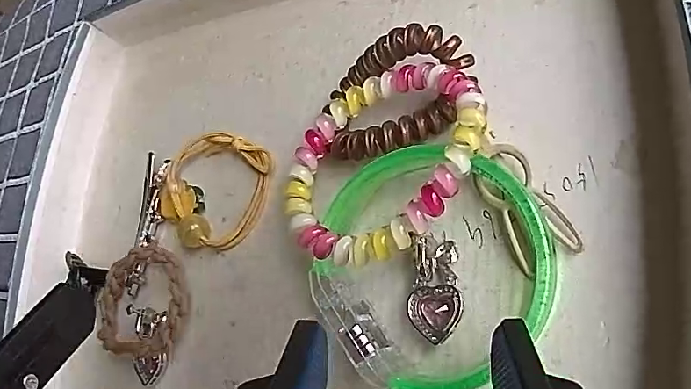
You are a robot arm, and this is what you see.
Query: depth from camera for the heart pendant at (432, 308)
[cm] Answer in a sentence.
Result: From the viewpoint of this photo, the heart pendant at (432, 308) is 17.0 centimeters away.
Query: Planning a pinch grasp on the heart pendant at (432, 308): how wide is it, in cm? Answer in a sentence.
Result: A gripper closing on the heart pendant at (432, 308) needs an opening of about 1.7 centimeters.
